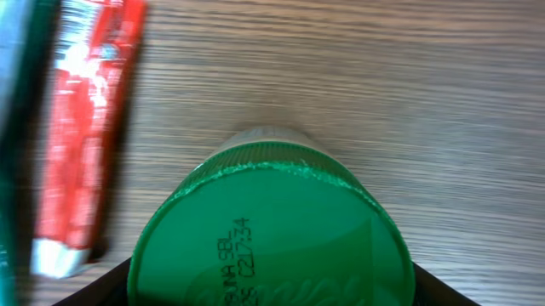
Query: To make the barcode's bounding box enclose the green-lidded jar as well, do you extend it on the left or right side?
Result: right
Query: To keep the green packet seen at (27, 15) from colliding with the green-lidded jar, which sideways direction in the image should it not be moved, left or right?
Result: right
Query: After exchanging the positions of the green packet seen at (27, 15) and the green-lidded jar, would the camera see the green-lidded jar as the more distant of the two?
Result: yes
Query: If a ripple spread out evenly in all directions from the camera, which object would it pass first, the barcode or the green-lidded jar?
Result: the green-lidded jar
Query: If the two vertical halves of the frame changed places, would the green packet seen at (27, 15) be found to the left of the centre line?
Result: no
